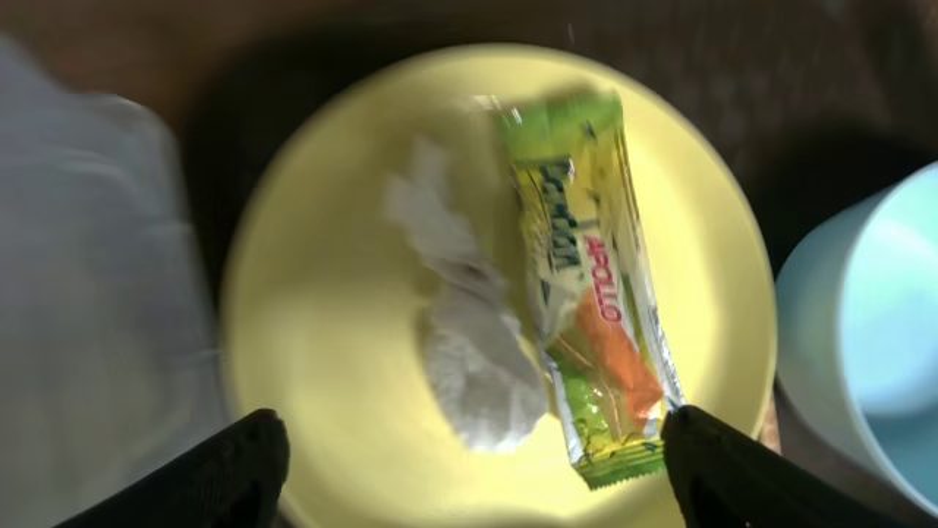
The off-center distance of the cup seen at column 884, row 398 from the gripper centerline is 17.0 cm right.
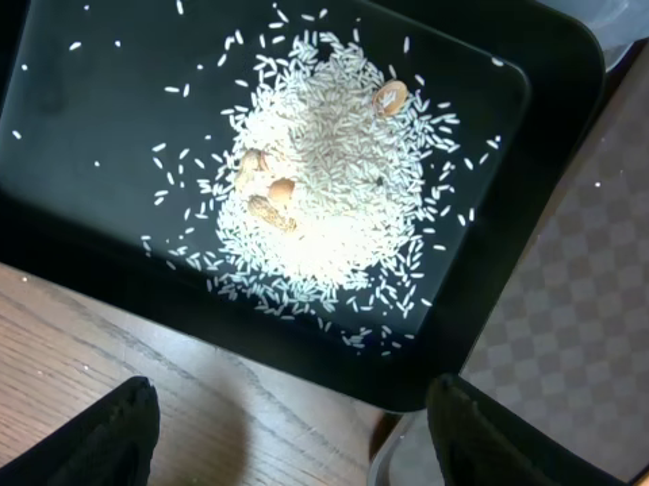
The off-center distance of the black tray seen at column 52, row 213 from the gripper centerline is 12.6 cm left.
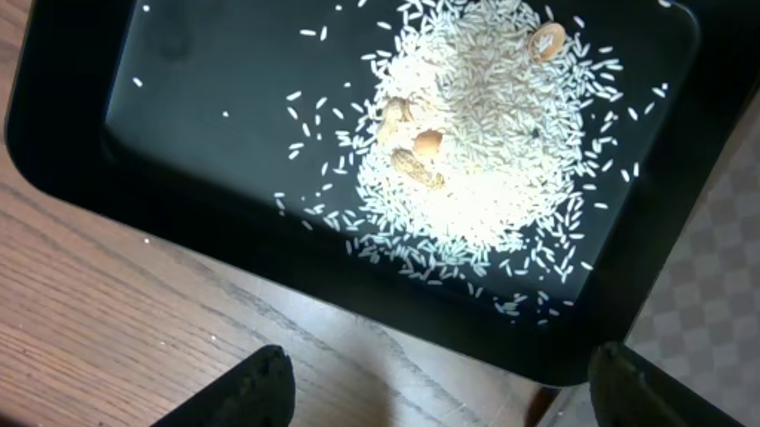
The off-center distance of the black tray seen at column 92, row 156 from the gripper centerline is 16.3 cm left.
